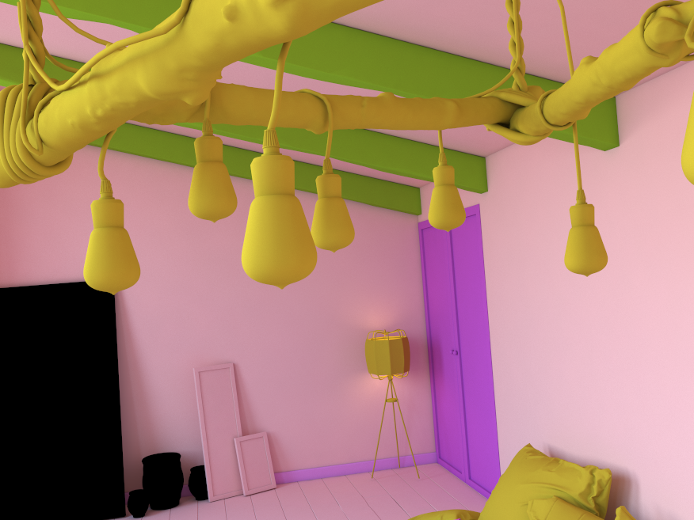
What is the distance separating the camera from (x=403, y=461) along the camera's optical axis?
7384mm

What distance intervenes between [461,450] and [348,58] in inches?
171

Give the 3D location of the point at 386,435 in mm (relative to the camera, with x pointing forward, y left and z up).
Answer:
(7380, -414, -1856)

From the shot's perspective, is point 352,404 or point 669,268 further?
point 352,404

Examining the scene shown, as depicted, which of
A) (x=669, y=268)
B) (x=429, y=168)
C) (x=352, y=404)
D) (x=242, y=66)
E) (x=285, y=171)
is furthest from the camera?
(x=352, y=404)

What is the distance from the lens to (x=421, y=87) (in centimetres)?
372

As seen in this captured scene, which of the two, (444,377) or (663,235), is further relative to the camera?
(444,377)

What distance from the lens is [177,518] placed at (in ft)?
20.6

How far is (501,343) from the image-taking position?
223 inches

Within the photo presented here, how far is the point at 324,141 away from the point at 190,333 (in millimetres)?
2660

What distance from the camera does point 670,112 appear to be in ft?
11.5

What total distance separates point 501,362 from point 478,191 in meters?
1.41

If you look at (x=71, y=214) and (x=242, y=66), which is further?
(x=71, y=214)

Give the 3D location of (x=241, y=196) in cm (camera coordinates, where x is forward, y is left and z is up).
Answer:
(718, 108, 65)

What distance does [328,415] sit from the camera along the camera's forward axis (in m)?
7.26

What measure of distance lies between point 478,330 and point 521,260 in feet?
3.69

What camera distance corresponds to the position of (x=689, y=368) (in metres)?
3.49

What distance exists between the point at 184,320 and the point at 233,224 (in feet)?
3.54

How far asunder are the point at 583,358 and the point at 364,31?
2.43 metres

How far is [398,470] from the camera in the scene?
7.28 meters

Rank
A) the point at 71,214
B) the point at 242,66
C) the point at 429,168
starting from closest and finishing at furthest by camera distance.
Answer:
1. the point at 242,66
2. the point at 429,168
3. the point at 71,214

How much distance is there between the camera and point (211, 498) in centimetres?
667

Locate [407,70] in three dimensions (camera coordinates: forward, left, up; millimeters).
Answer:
(3707, -318, 997)
